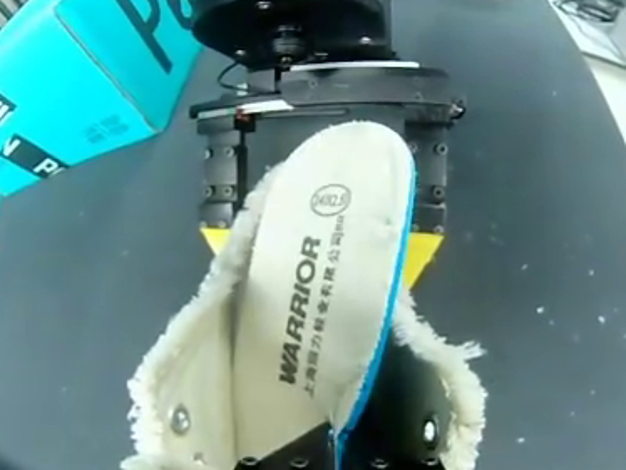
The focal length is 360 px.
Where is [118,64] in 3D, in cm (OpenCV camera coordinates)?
(-14.6, -13.6, 21.6)

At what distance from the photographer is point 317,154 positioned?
5.57 inches

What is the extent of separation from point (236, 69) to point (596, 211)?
301mm

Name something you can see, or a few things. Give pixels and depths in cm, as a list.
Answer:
- white insole (313, 276): 12.1 cm

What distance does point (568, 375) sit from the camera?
0.146 m

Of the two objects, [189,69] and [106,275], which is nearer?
[106,275]

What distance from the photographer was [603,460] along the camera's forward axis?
119 mm

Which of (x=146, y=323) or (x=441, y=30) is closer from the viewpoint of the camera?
(x=146, y=323)

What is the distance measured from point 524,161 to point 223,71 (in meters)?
0.251

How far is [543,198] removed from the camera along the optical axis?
7.51 inches

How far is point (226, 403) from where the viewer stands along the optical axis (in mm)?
115

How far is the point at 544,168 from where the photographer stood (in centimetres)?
19.9

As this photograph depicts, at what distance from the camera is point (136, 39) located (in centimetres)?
23.1

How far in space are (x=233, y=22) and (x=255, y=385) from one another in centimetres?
12.8

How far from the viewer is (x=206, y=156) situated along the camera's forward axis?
17.9cm

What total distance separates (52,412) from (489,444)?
0.298m

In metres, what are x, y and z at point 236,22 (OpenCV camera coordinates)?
(-0.027, -0.074, 0.104)

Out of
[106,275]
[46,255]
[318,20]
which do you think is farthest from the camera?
[46,255]
